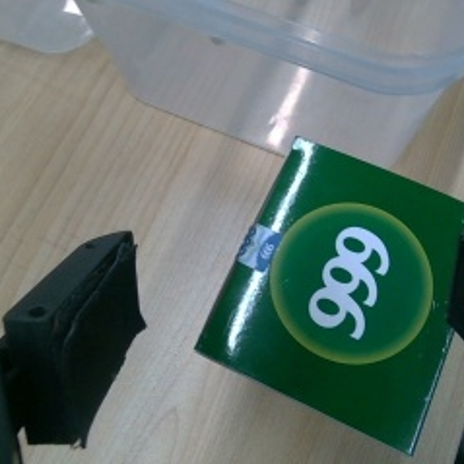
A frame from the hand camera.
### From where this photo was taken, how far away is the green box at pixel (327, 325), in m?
0.137

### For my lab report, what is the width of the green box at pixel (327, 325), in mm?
74

